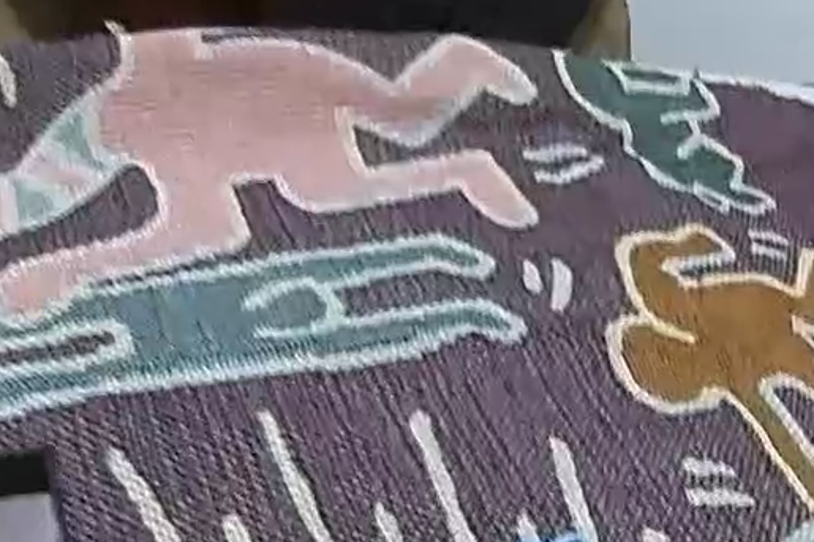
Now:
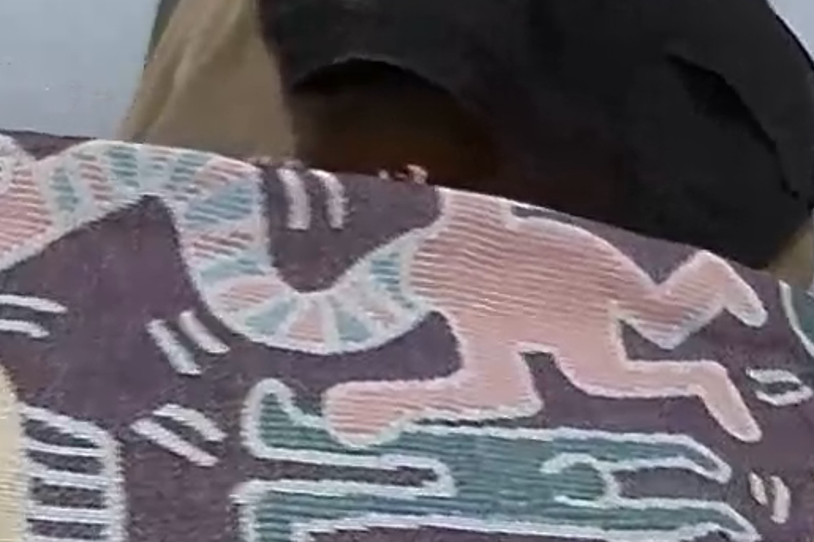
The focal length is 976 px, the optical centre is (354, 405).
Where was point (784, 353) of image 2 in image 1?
[567, 125]
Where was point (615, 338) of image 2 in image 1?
[349, 148]
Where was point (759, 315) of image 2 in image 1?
[527, 90]
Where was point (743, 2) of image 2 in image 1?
out of view
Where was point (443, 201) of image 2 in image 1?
[121, 48]
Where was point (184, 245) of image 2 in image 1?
out of view
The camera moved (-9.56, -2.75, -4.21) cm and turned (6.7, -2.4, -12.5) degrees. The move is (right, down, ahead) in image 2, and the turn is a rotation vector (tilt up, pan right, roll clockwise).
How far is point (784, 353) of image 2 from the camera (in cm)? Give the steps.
Match in image 1: (567, 125)
Lens distortion: too large to triangulate
Estimated depth ≈ 51.3 cm
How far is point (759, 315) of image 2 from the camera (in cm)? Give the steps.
Match in image 1: (527, 90)
Lens distortion: too large to triangulate
Estimated depth ≈ 51.5 cm
